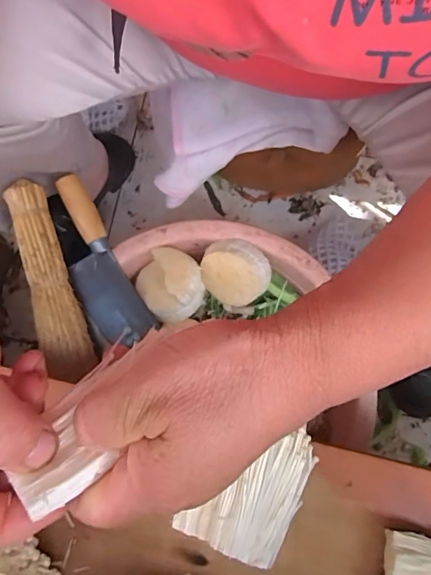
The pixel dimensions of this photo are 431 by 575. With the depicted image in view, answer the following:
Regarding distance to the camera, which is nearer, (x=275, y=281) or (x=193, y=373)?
(x=193, y=373)

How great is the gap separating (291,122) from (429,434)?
1.594ft

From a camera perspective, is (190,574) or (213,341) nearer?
(213,341)

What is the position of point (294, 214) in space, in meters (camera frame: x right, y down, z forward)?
(0.128, -0.119, 0.703)

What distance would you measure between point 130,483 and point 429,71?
0.220m

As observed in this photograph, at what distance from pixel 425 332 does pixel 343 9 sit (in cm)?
13.1

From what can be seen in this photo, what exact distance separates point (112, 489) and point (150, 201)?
1.918ft

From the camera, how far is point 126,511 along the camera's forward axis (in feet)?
0.628

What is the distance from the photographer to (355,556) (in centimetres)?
38.9

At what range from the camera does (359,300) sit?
0.585 ft

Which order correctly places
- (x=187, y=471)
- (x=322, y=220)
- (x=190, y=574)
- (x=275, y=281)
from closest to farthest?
(x=187, y=471) → (x=190, y=574) → (x=275, y=281) → (x=322, y=220)

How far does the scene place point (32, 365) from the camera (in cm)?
22.0

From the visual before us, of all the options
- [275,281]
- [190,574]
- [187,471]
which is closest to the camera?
[187,471]

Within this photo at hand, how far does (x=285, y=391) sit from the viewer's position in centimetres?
18.0

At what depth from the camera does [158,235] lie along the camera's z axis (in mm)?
552

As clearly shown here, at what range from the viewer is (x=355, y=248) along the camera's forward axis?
65.2 cm

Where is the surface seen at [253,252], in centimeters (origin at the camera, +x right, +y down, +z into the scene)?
(4.6, -4.3, 53.2)

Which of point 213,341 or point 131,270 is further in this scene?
point 131,270

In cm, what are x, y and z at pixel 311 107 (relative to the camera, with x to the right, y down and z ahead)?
(10.1, -19.1, 44.9)

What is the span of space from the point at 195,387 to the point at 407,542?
0.305 metres

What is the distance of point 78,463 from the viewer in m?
0.199

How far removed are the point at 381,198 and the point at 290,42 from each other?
0.569 metres

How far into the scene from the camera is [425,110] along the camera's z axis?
30.6 centimetres
